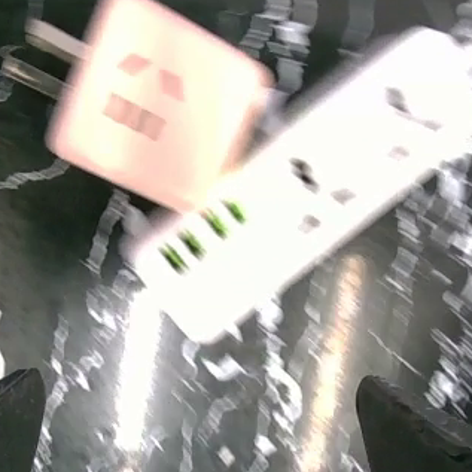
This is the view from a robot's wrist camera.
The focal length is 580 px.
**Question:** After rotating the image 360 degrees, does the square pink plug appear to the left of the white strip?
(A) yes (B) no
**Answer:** A

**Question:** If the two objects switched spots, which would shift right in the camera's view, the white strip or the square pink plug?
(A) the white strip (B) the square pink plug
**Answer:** B

